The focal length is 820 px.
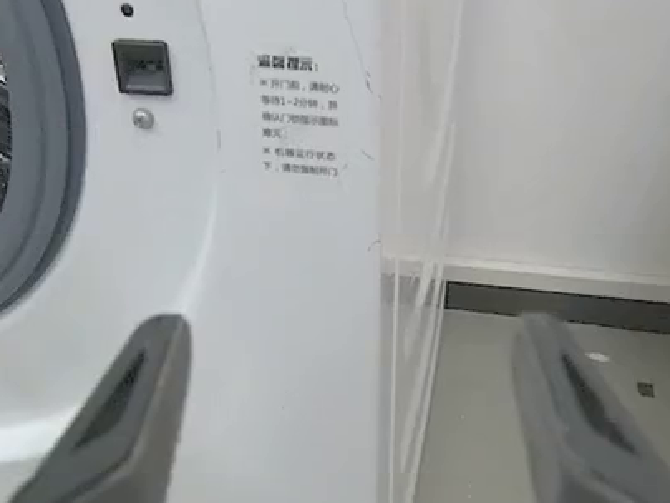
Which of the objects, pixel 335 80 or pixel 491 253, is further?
pixel 491 253

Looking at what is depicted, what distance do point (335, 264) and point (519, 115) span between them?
1.773 feet

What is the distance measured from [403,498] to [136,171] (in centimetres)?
33.3

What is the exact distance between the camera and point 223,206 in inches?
13.21

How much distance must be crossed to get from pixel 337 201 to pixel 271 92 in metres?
0.050

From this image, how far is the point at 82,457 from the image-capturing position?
8.5cm

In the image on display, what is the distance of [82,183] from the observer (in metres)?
0.373

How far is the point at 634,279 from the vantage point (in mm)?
895

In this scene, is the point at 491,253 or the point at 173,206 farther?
the point at 491,253

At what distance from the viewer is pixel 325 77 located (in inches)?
11.65

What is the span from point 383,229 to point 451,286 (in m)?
0.621

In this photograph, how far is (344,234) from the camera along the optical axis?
0.330 meters

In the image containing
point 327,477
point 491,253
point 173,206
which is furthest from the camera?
point 491,253

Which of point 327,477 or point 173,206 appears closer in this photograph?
point 173,206

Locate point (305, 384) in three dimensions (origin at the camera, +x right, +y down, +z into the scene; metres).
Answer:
(-0.014, 0.062, 0.379)

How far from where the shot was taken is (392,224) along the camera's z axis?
1.172 ft

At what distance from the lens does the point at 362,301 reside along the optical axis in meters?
0.346

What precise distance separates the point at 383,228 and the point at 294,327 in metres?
0.062

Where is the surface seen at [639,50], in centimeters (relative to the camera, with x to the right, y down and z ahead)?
(28.5, -18.8, 77.2)

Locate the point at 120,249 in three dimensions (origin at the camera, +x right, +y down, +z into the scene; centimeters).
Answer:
(-10.2, -0.1, 38.6)

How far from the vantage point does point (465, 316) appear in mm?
964

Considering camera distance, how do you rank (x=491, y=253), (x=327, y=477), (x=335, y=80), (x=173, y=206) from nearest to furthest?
(x=335, y=80), (x=173, y=206), (x=327, y=477), (x=491, y=253)
